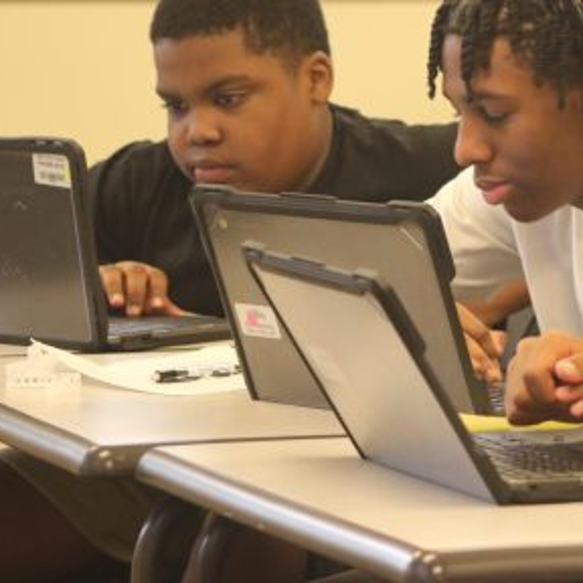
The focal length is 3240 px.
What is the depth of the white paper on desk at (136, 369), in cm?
349.5
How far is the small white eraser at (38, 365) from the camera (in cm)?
333.9
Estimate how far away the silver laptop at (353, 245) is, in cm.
301.4
